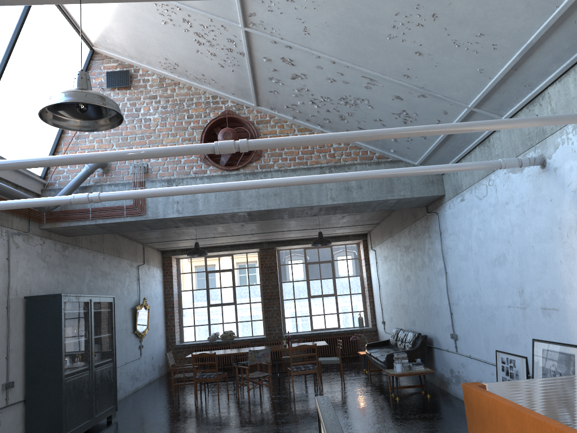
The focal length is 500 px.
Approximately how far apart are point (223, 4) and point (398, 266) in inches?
324

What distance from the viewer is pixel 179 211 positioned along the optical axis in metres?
8.36

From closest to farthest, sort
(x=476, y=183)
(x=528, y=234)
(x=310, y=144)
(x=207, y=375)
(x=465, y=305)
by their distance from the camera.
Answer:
(x=310, y=144) < (x=528, y=234) < (x=476, y=183) < (x=465, y=305) < (x=207, y=375)

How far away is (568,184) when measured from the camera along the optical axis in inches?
190

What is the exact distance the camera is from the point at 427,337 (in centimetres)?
1024

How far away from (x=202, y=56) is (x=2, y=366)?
5243 millimetres

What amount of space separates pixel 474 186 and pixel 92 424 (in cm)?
721

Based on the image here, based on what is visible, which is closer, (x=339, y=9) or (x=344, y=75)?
(x=339, y=9)

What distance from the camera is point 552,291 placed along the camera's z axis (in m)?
5.28

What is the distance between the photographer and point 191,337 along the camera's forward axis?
1691cm

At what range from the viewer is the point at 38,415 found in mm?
7312

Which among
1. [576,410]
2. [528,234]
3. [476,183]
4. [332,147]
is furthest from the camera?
[332,147]

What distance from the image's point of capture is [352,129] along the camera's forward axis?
26.5 feet

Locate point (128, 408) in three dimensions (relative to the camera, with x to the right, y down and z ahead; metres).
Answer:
(-3.31, 3.96, 10.31)

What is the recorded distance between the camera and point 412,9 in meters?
4.69

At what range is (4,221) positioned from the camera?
730cm

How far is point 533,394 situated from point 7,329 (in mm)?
6744

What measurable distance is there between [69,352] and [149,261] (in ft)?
23.5

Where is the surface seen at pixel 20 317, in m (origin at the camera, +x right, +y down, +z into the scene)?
(-4.02, 1.52, 7.50)

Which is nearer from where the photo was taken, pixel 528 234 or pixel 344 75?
pixel 528 234

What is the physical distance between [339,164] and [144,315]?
311 inches

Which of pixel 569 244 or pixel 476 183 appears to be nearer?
pixel 569 244

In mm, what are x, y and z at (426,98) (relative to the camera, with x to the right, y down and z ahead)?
(1715, -1463, 6221)
